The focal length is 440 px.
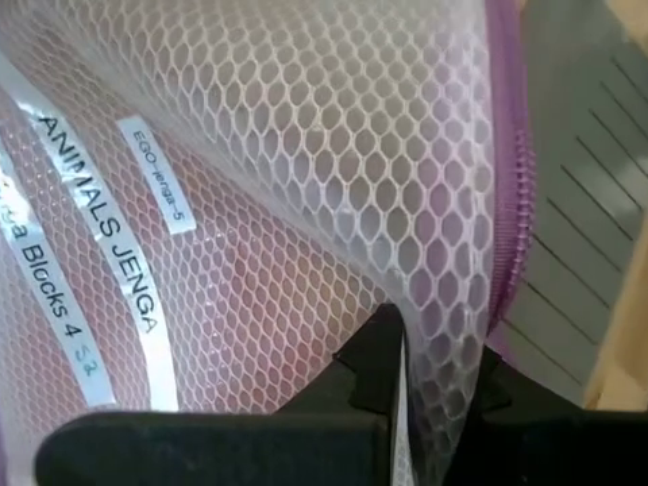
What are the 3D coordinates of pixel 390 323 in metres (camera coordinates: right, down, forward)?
(0.014, 0.017, 0.089)

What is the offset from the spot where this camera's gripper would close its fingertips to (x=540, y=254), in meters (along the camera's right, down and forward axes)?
(0.134, -0.013, 0.188)

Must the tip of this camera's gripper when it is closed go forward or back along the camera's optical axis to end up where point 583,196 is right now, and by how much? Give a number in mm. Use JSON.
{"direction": "forward", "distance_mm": 213}

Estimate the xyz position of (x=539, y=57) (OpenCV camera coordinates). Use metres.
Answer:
(0.164, -0.141, 0.321)

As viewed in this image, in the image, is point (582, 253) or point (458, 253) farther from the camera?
point (582, 253)

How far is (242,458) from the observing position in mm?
36

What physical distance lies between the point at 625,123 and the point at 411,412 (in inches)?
15.37

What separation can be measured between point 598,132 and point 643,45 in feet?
0.402

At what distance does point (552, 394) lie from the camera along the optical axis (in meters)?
0.060

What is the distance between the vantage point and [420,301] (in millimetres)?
75

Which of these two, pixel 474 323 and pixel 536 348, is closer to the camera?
pixel 474 323

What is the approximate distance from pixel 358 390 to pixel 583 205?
326 mm

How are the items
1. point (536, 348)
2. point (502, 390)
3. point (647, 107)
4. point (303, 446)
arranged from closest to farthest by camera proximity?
point (303, 446), point (502, 390), point (536, 348), point (647, 107)

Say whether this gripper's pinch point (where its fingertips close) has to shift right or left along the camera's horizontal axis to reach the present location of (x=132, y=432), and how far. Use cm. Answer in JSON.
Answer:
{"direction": "left", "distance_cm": 3.4}

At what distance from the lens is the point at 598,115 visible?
0.339 meters

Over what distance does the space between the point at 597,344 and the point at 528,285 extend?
8.0cm

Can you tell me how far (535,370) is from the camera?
281 millimetres

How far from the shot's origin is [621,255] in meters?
0.329

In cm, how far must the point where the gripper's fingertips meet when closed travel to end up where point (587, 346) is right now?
26.7

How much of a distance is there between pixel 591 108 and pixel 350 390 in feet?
1.219

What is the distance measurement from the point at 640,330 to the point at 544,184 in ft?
0.486

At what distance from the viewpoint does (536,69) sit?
12.50 inches

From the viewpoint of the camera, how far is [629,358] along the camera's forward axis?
319 mm

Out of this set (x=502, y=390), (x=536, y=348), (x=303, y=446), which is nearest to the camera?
(x=303, y=446)

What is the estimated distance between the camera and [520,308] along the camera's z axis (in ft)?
0.929

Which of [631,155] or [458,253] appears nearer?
[458,253]

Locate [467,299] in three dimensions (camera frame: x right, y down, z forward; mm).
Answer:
(24, 9, 70)
